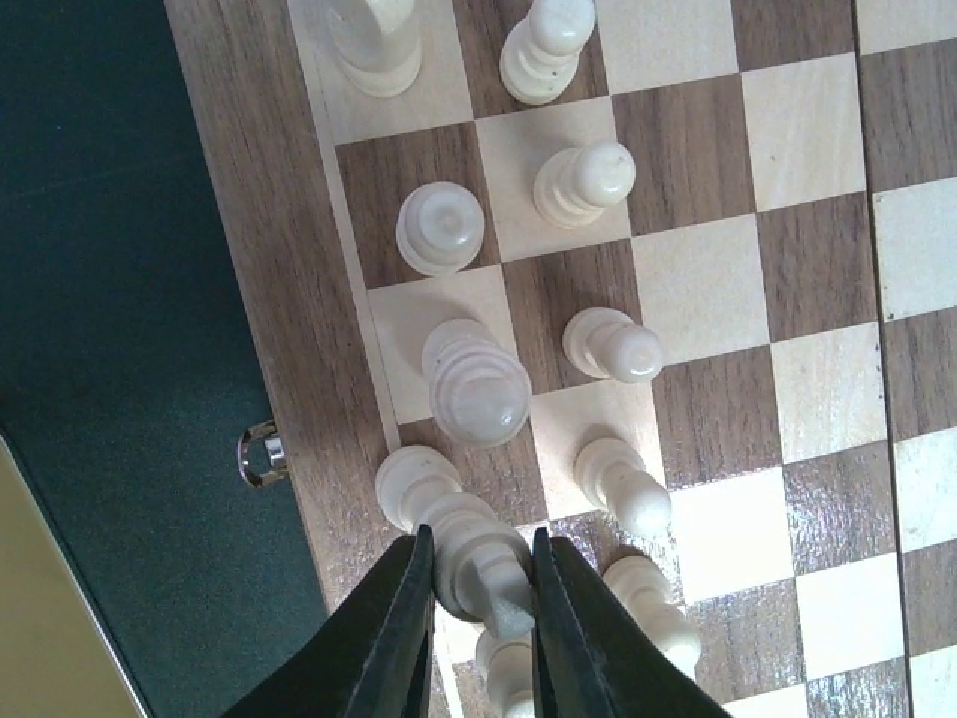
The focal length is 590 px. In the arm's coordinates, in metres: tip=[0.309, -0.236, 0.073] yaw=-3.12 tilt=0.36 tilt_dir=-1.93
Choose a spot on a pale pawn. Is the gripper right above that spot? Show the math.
Pale pawn: pixel (483, 560)
Going straight down, the gripper lands at: (484, 565)
Error right in the picture ~ -0.002 m
Error up in the picture ~ 0.007 m
Picture right, in the arm's axes = (cos(yaw), sin(yaw)) = (cos(-3.12), sin(-3.12)) = (-1.000, -0.022)
Picture up, in the arm's axes = (-sin(yaw), cos(yaw)) = (0.022, -1.000)
Move = error right * picture right + error up * picture up = -0.002 * (-1.000, -0.022) + 0.007 * (0.022, -1.000) = (0.002, -0.007) m
Goal = tip + move = (0.309, -0.236) + (0.002, -0.007) = (0.311, -0.243) m
Distance to move = sqrt(0.002**2 + (-0.007)**2) = 0.007 m
Lined up (within 0.02 m)? 0.007 < 0.02, so yes
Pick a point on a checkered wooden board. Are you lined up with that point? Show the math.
Checkered wooden board: pixel (815, 522)
Going straight down, the gripper lands at: (484, 565)
Error right in the picture ~ 0.089 m
Error up in the picture ~ -0.012 m (as if seen from straight overhead; perspective puts the point's pixel above the landing spot)
Picture right, in the arm's axes = (cos(yaw), sin(yaw)) = (cos(-3.12), sin(-3.12)) = (-1.000, -0.022)
Picture up, in the arm's axes = (-sin(yaw), cos(yaw)) = (0.022, -1.000)
Move = error right * picture right + error up * picture up = 0.089 * (-1.000, -0.022) + (-0.012) * (0.022, -1.000) = (-0.089, 0.010) m
Goal = tip + move = (0.309, -0.236) + (-0.089, 0.010) = (0.220, -0.226) m
Distance to move = sqrt((-0.089)**2 + 0.010**2) = 0.090 m
Lined up (within 0.02 m)? 0.090 >= 0.02, so no
